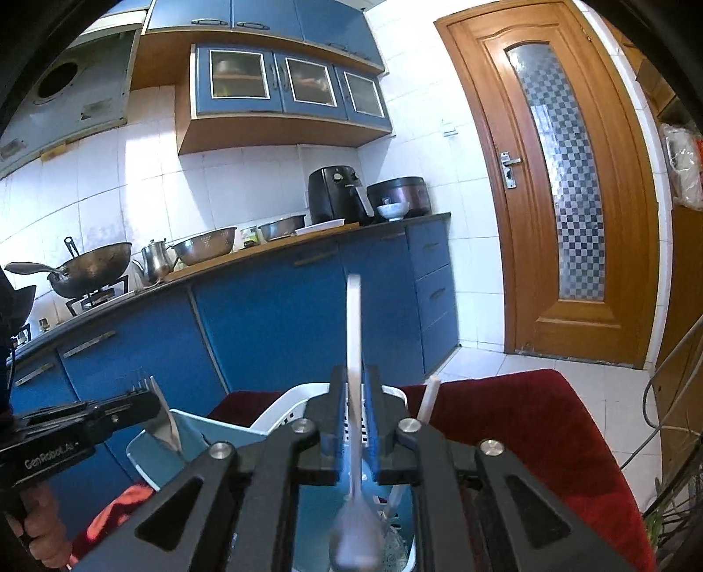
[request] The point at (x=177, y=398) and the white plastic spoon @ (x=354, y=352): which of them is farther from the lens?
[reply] Probably the point at (x=177, y=398).
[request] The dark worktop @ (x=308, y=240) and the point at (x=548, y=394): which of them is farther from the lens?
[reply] Probably the dark worktop @ (x=308, y=240).
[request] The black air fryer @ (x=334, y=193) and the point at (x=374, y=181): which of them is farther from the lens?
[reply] Probably the point at (x=374, y=181).
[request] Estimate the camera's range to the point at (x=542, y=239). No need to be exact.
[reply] About 101 centimeters.
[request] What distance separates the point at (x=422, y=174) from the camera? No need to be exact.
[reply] Close to 134 centimeters.
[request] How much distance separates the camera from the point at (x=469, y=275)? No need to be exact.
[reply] About 137 centimeters from the camera.
